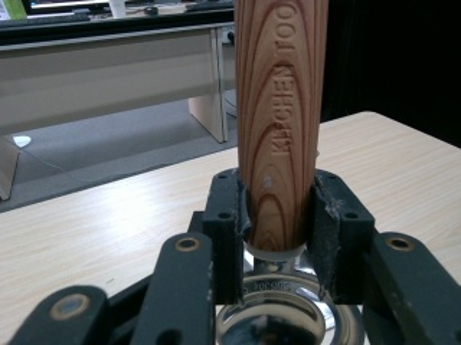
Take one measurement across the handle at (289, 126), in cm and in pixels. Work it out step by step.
Real span ≈ 2.4 cm
Edge pixels: (238, 126), (319, 126)
Apparent span = 319 − 238 = 81 px
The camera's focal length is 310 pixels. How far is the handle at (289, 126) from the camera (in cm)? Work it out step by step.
Distance = focal length × real span ÷ apparent span = 310 × 2.4 ÷ 81 = 9.2 cm
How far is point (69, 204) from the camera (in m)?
0.457
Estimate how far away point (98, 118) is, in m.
2.257
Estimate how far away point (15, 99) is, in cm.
130.9
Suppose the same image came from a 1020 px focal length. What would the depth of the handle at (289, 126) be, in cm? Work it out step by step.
Distance = focal length × real span ÷ apparent span = 1020 × 2.4 ÷ 81 = 30.2 cm
